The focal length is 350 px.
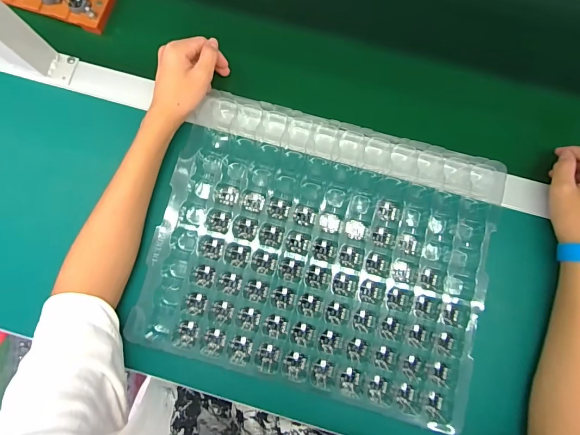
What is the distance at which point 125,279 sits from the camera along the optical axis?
0.393 meters

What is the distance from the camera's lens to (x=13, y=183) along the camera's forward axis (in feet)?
1.779

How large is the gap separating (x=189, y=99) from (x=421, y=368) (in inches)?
15.63

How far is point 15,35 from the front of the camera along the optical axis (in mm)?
382

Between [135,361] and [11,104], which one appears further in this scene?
[11,104]

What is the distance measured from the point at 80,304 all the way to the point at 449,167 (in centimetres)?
42.8

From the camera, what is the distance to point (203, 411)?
1.353 feet

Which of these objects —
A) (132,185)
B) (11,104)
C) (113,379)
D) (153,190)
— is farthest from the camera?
(11,104)

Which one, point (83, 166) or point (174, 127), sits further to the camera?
point (83, 166)

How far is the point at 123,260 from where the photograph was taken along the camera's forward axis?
382 mm

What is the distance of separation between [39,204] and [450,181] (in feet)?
2.050

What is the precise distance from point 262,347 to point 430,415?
0.629 feet

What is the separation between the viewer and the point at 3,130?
20.59 inches

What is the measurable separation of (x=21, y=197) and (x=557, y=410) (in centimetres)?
74.9

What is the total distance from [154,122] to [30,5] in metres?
0.272

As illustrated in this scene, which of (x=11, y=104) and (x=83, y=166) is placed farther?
(x=83, y=166)

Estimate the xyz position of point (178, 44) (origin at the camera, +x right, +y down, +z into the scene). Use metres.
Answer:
(-0.124, -0.192, 0.382)

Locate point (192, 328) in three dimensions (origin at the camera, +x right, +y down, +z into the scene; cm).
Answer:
(-11.1, 12.5, 40.5)

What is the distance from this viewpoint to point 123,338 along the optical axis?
0.382m

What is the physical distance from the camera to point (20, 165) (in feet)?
1.790

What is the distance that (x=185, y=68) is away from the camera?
384 mm

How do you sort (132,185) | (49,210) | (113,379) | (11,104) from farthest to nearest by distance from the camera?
(49,210), (11,104), (132,185), (113,379)

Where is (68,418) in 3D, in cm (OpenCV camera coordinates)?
(-16.5, 14.9, 26.5)
